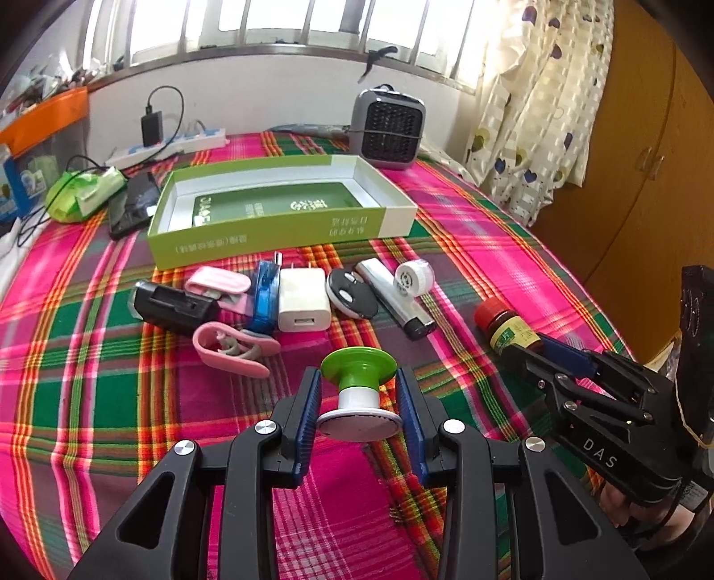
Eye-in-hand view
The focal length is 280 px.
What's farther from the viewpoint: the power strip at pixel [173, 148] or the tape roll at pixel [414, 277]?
the power strip
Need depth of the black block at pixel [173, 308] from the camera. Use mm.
141 mm
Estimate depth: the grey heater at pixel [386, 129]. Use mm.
358 mm
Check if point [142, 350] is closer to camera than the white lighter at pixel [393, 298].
yes
